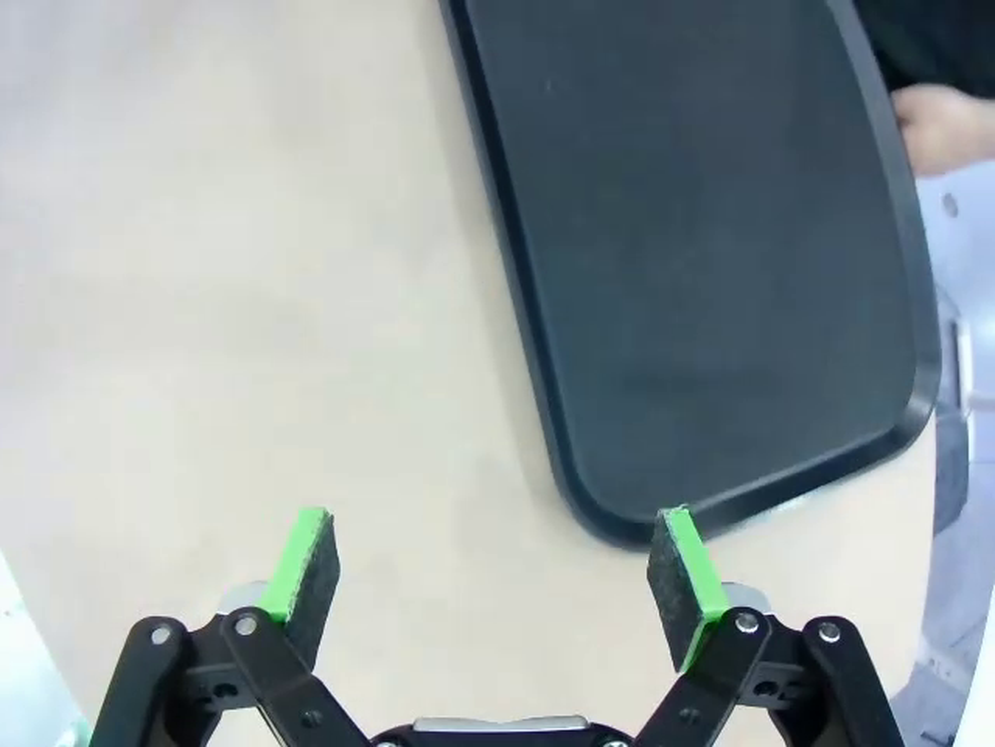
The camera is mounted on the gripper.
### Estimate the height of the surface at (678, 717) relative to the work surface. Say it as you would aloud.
nineteen centimetres

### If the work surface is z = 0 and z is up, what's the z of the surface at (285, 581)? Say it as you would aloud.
fifteen centimetres

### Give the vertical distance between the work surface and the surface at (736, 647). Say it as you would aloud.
eighteen centimetres

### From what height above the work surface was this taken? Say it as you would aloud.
twenty-five centimetres

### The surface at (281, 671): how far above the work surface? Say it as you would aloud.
seventeen centimetres

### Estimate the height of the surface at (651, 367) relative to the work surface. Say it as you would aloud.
zero centimetres

